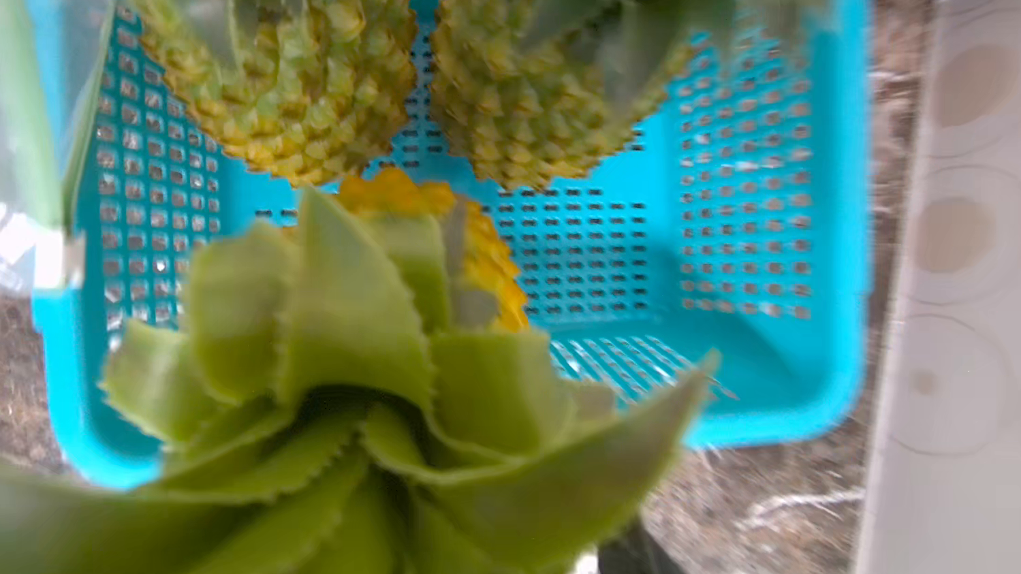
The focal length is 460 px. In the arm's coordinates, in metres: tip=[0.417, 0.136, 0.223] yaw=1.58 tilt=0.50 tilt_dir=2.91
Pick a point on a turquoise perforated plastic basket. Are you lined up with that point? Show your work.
Turquoise perforated plastic basket: at (703, 248)
Going straight down, the gripper lands at: (410, 370)
Offset right in the image ≈ 0.182 m
Offset up in the image ≈ 0.075 m
Image right, in the arm's axes = (cos(yaw), sin(yaw)) = (cos(1.58), sin(1.58)) = (-0.009, 1.000)
Image up, in the arm's axes = (-sin(yaw), cos(yaw)) = (-1.000, -0.009)
Move = offset right · image right + offset up · image up = 0.182 · (-0.009, 1.000) + 0.075 · (-1.000, -0.009) = (-0.077, 0.181) m
New position = tip + move = (0.417, 0.136) + (-0.077, 0.181) = (0.340, 0.317) m
Distance to move = √((-0.077)² + 0.181²) = 0.197 m
Lined up (within 0.02 m)? 0.197 ≥ 0.02, so no
